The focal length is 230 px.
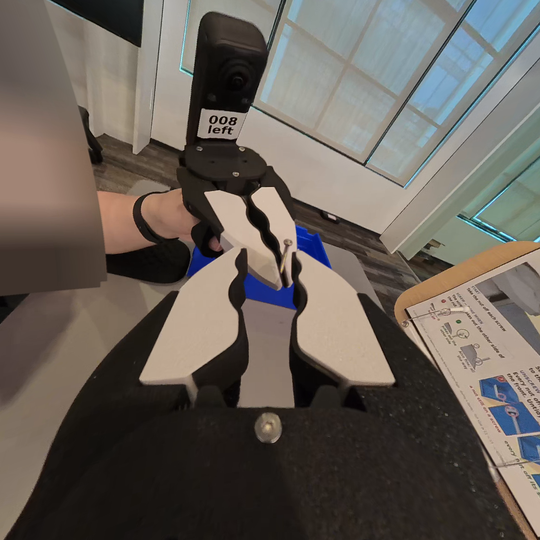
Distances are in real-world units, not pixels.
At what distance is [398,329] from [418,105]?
3.434m

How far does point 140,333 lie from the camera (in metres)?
0.073

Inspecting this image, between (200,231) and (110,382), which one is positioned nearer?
(110,382)

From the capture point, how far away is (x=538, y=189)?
3.341 meters

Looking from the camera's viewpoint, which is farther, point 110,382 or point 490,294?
point 490,294

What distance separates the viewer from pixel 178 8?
6.099 ft

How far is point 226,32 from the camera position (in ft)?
0.450

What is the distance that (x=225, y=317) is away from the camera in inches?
3.16

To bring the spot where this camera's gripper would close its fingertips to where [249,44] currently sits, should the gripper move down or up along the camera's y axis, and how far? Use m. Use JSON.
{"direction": "up", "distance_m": 0.133}

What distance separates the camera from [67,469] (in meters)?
0.045

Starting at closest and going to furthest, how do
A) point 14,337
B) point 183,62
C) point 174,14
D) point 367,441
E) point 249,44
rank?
point 367,441, point 249,44, point 14,337, point 174,14, point 183,62

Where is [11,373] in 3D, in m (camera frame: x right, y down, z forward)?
(-0.294, 0.117, 0.257)

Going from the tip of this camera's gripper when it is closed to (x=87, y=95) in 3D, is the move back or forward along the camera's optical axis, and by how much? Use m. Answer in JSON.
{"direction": "forward", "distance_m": 1.742}

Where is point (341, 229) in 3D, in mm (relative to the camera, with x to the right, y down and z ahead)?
(976, -551, 3114)

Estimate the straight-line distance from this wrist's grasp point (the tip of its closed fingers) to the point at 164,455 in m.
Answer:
0.111

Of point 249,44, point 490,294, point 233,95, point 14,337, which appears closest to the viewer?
point 249,44

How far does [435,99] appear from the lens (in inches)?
97.59

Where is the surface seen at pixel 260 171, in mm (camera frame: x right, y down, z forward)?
(-9, -88, 202)

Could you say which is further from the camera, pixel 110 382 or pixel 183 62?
pixel 183 62

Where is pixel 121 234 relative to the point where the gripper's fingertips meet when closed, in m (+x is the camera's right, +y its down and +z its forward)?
(-0.217, -0.041, 0.190)

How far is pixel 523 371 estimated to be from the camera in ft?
0.947

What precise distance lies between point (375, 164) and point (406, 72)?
2.894ft

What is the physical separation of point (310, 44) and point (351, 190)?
157.3cm

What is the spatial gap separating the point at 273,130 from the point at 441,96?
1862mm

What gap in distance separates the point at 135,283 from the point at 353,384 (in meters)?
0.430

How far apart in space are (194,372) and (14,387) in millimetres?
337

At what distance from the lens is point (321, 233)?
9.059 ft
